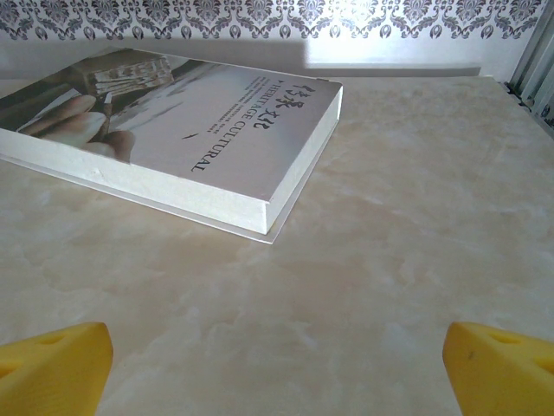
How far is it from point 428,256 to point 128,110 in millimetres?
254

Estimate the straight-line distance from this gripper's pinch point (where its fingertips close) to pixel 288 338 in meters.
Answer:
0.097

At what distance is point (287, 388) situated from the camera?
166 mm

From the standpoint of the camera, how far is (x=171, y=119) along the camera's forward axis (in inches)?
10.50

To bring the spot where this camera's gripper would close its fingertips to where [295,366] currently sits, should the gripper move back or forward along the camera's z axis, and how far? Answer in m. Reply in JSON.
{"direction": "forward", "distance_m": 0.081}

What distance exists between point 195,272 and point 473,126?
0.971ft

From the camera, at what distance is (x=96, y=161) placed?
24.0cm

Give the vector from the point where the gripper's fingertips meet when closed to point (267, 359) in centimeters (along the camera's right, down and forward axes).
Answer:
(-0.5, 4.1, 8.3)

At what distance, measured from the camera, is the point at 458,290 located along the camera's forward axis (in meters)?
0.203

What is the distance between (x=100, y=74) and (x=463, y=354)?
0.367 m

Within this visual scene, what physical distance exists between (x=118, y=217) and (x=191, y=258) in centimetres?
7.2

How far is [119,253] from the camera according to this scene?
22.6cm

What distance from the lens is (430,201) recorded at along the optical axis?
10.14 inches

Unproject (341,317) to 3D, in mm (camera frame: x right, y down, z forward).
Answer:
(36, 60, 192)

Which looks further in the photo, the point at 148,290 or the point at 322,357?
the point at 148,290

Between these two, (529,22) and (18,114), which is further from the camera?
(529,22)

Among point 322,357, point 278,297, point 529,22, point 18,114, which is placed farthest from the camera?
point 529,22

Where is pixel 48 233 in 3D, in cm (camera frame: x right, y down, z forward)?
(-16.2, 1.5, 23.9)

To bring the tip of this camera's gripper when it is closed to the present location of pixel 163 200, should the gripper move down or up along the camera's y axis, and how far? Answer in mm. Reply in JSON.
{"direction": "up", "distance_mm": 43}

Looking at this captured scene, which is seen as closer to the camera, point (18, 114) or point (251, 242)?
point (251, 242)

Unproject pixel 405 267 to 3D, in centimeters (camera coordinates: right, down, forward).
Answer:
(8.2, 3.5, 21.6)

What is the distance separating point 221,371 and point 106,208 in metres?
0.155

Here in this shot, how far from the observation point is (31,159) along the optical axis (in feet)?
0.916

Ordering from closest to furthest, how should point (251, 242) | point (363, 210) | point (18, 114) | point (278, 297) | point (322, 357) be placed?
point (322, 357) < point (278, 297) < point (251, 242) < point (363, 210) < point (18, 114)

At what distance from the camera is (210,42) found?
41.6 cm

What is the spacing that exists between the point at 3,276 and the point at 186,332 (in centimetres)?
12.9

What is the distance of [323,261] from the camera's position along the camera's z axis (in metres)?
0.220
